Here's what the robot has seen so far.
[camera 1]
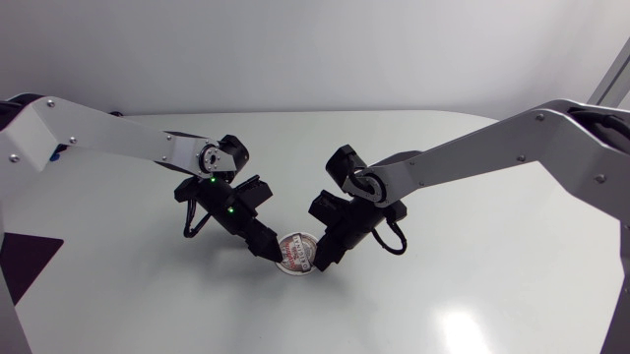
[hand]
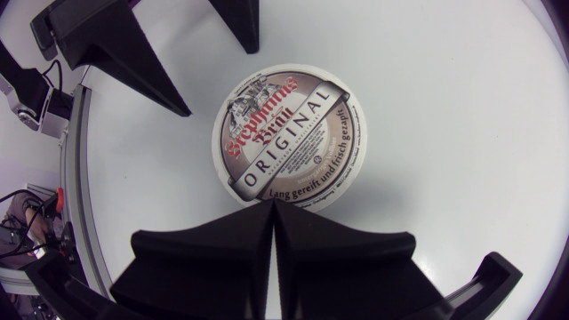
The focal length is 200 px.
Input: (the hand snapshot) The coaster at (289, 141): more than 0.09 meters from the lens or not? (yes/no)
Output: yes
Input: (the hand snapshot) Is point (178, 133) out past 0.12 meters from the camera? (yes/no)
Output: yes
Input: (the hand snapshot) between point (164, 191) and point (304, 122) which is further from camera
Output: Farther: point (164, 191)
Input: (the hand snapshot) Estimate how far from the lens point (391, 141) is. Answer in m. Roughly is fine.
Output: Its depth is about 0.10 meters.
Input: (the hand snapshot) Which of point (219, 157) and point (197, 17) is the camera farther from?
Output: Point (197, 17) is farther.
